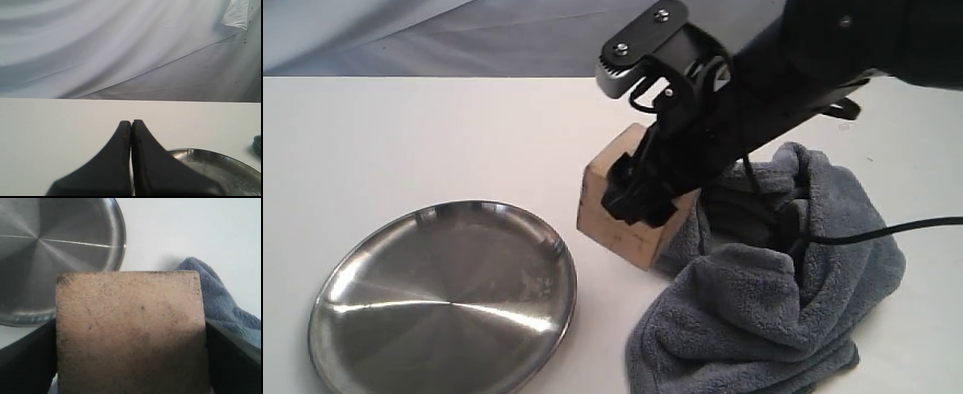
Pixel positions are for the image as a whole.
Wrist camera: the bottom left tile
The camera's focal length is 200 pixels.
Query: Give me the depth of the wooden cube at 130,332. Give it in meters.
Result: 0.105 meters.
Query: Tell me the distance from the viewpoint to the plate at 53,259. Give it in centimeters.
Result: 29.0 centimeters.
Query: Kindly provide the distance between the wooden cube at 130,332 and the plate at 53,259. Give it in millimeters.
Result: 225 millimeters.
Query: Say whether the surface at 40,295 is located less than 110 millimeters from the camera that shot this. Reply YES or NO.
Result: NO.
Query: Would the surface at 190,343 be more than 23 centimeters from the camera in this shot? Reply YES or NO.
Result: NO.
